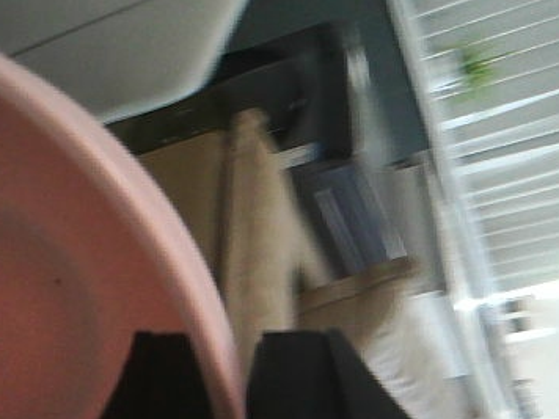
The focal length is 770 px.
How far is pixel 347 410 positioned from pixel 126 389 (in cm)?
2.7

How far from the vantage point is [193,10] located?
1.024 m

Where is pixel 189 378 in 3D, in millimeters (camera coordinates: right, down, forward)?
(-11, 21, 98)

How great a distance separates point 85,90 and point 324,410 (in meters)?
0.982

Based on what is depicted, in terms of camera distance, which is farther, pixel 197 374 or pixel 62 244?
pixel 62 244

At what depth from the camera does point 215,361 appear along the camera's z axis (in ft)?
0.321

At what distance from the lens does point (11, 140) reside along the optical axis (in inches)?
5.21

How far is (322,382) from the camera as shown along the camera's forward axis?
10.6cm

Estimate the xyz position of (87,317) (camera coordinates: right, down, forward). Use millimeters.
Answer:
(-37, 21, 149)

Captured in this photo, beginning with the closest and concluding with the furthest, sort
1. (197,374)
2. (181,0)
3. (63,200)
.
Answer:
(197,374), (63,200), (181,0)

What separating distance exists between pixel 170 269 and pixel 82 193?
0.041 metres

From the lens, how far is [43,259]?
148 mm

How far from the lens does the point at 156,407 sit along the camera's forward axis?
9.4cm

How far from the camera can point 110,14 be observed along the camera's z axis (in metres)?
1.026

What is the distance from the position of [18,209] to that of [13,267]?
1.4 centimetres

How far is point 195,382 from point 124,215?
23 millimetres

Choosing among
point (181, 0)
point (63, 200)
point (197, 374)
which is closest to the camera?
point (197, 374)

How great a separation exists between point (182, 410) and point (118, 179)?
3.1 cm

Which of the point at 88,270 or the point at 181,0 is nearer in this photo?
the point at 88,270

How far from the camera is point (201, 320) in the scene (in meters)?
0.099

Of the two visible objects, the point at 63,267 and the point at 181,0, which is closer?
the point at 63,267

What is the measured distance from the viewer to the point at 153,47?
1.020 meters

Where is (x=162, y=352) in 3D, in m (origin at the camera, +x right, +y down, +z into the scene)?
(-0.016, 0.019, 0.104)
